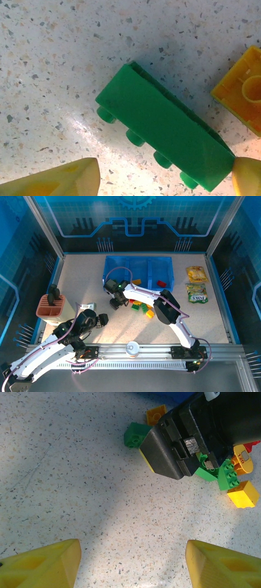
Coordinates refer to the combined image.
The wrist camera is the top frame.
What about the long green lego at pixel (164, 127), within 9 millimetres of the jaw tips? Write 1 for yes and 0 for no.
0
